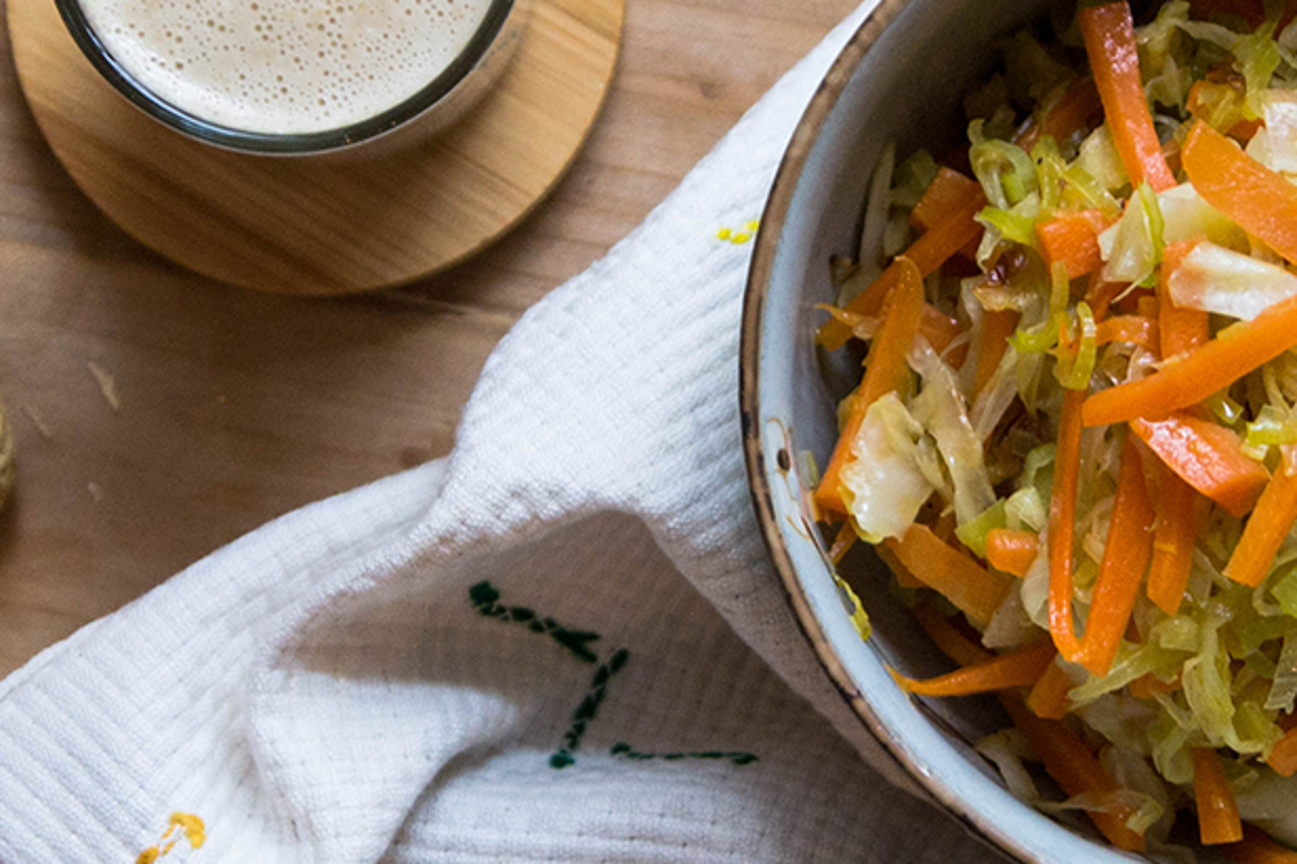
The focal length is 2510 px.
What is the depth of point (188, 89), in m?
0.35
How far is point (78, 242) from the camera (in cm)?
37.0
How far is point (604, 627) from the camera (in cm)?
34.9
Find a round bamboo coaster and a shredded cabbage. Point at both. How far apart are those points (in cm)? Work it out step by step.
Round bamboo coaster: pixel (356, 188), depth ≈ 36.2 cm
Shredded cabbage: pixel (1277, 427), depth ≈ 28.1 cm
Offset across the image ≈ 12.4 cm
Depth offset = 36.2 - 28.1 = 8.1 cm
Distance = √(offset across the image² + depth offset²) = √(12.4² + 8.1²) = 14.8 cm
